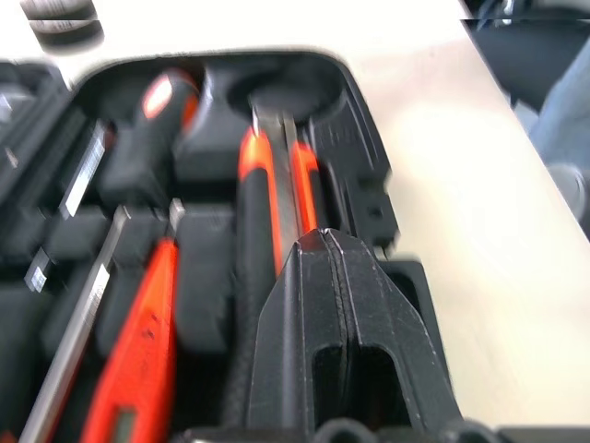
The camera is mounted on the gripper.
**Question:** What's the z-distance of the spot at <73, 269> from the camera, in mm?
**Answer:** Around 121 mm.

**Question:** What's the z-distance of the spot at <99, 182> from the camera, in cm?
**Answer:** Around 14.6 cm.

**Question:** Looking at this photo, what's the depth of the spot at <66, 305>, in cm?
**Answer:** The depth is 11.1 cm.

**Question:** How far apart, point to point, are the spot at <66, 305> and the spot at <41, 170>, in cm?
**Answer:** 6.9 cm

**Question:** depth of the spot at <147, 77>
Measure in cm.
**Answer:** Roughly 19.7 cm from the viewpoint.

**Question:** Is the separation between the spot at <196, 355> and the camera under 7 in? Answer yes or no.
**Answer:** Yes.

